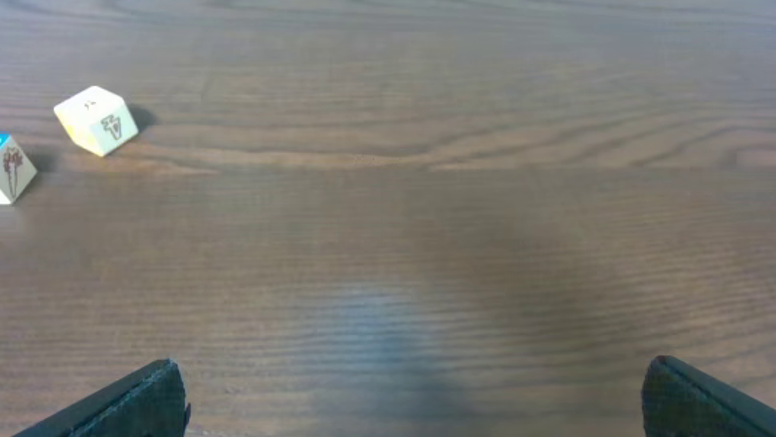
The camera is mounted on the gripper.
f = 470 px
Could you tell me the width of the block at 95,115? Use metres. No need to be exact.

0.04 m wide.

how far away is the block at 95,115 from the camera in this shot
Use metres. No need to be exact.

It's 0.30 m away.

